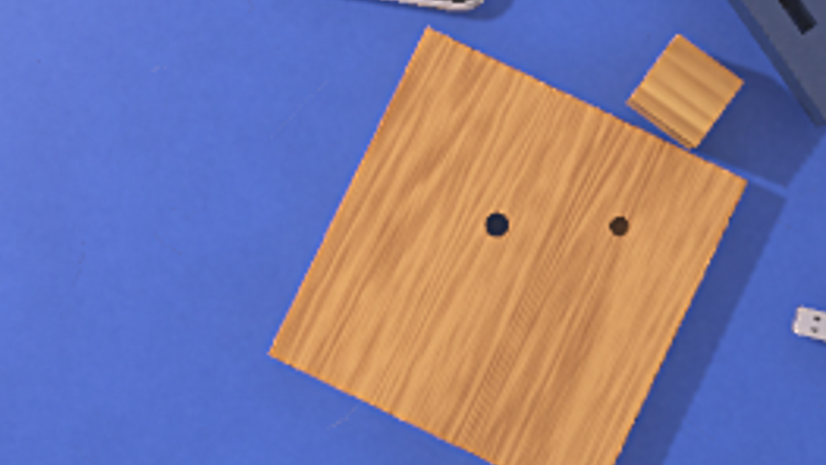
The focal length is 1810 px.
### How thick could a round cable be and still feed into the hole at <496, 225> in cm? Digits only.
0.8

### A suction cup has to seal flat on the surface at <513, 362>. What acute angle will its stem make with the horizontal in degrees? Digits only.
90

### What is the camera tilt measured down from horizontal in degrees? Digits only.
87

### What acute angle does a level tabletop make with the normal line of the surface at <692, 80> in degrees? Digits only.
90

